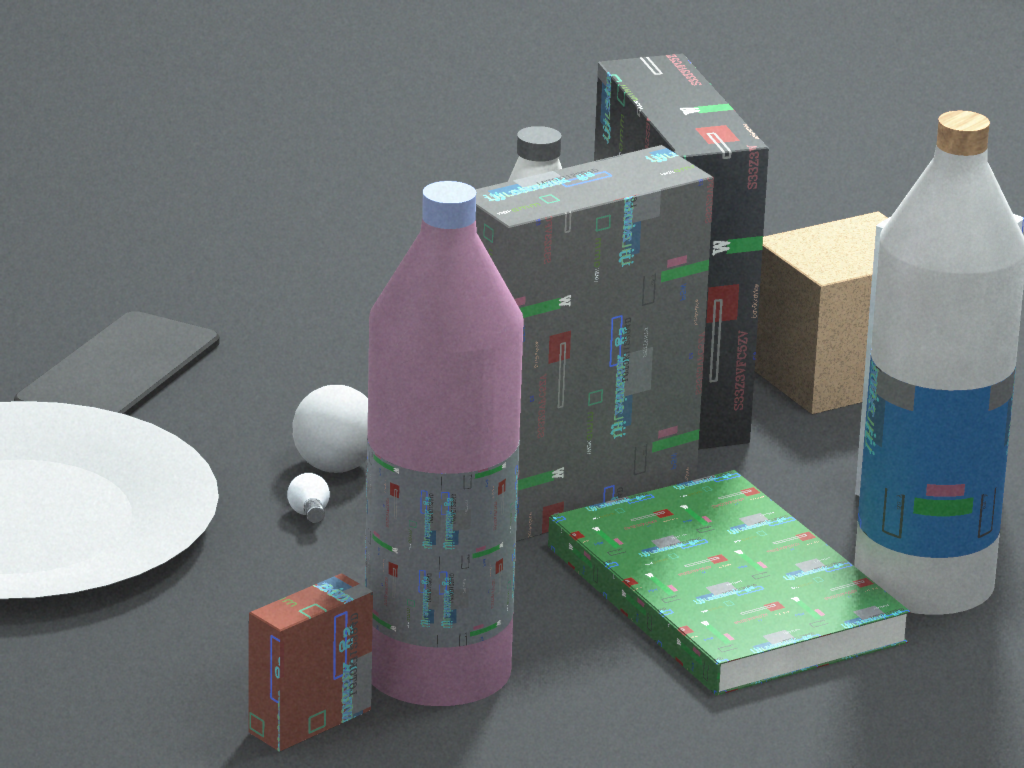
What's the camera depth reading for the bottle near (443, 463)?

about 2.32 m

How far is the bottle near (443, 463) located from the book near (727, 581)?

about 0.25 m

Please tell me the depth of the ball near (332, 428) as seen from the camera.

about 2.61 m

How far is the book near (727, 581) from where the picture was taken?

about 2.49 m

